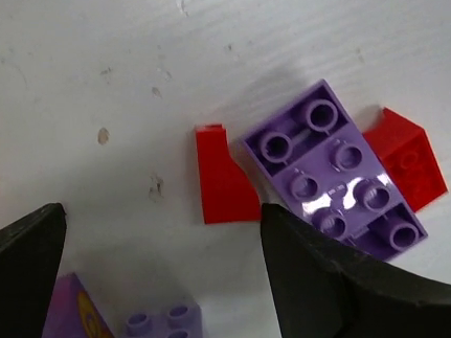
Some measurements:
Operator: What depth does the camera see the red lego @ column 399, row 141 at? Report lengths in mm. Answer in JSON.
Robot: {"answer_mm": 129}
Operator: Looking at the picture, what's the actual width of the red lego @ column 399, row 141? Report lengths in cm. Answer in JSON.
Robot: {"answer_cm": 1.6}
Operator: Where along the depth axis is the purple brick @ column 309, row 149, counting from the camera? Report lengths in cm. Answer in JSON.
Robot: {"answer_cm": 12.6}
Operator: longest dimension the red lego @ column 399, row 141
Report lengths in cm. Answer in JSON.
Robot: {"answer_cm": 3.3}
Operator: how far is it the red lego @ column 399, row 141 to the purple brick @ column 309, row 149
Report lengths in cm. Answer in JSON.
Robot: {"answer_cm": 3.0}
